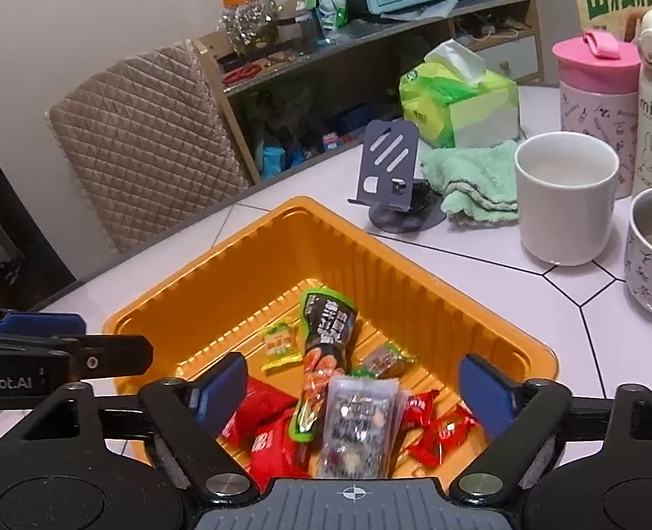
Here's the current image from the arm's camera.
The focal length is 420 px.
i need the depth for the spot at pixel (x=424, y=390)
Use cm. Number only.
27.7
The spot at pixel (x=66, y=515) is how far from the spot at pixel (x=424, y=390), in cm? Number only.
25.8
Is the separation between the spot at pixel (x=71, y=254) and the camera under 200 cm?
yep
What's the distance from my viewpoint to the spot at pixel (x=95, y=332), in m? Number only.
0.447
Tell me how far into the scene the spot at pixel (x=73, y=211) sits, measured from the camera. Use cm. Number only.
126.4
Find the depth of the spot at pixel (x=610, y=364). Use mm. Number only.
240
